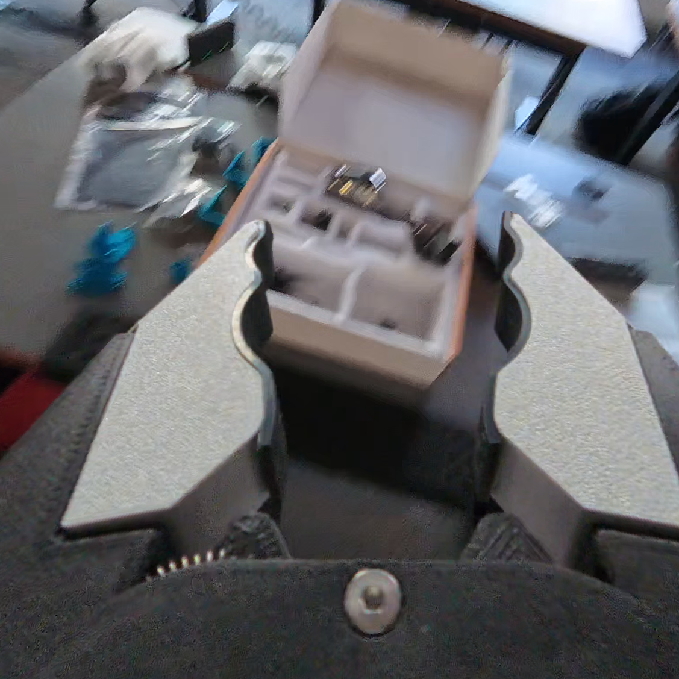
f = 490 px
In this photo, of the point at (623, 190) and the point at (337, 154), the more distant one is the point at (623, 190).
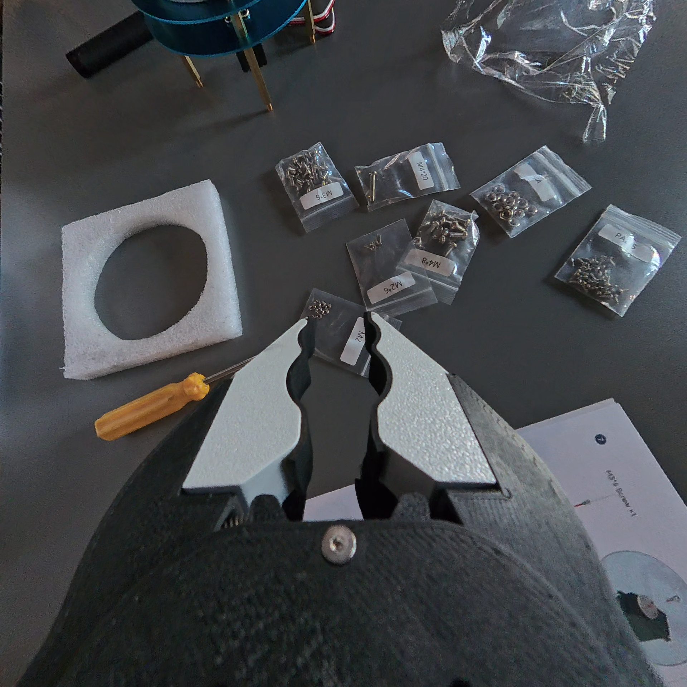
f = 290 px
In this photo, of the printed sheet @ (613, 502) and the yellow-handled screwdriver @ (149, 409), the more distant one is the yellow-handled screwdriver.
